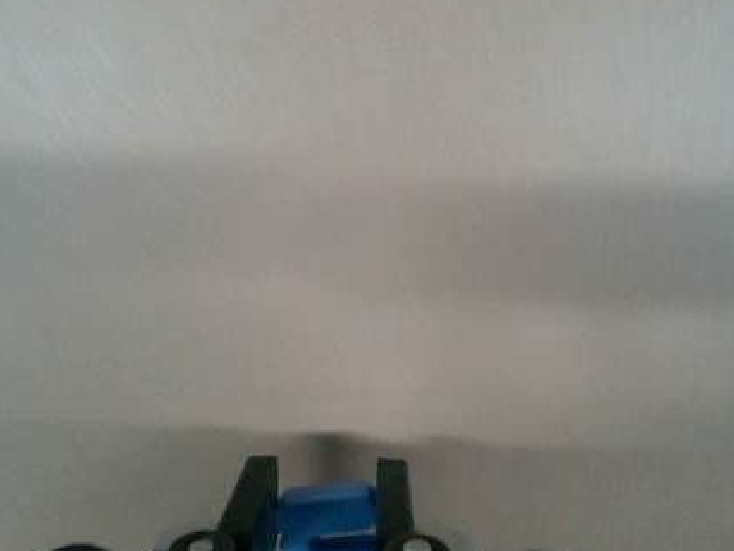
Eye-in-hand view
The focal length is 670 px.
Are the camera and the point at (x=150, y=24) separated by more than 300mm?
No
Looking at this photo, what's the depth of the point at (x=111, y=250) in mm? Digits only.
169
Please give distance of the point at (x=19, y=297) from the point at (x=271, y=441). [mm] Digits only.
75
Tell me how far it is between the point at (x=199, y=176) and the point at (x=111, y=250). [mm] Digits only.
30
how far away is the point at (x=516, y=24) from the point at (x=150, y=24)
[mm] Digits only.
87
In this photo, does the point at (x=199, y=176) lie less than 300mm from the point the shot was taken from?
Yes
